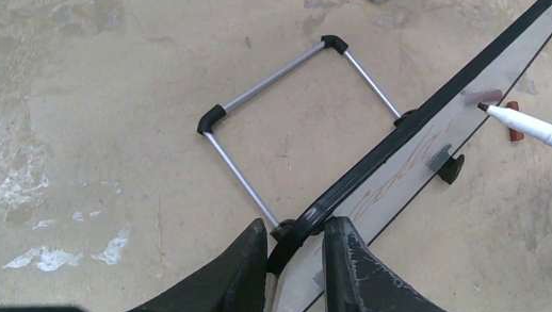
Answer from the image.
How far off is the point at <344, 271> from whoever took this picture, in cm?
10
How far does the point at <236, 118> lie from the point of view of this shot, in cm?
37
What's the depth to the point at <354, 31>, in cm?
42
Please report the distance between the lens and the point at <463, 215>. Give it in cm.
40
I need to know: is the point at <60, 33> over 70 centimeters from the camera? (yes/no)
No.
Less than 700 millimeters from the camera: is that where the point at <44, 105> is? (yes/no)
Yes.
